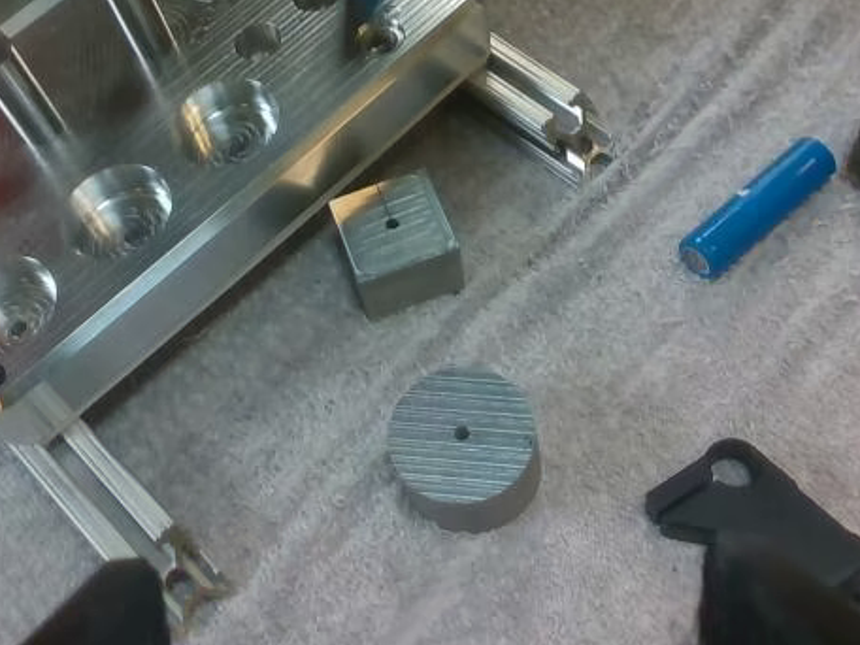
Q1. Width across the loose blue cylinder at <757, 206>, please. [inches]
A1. about 0.7 inches

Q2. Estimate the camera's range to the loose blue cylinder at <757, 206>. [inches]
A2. about 16.6 inches

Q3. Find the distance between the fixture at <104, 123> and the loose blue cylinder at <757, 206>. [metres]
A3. about 0.245 metres

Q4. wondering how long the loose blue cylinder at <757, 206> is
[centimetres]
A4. about 6.9 centimetres

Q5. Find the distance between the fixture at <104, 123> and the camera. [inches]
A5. about 17.2 inches

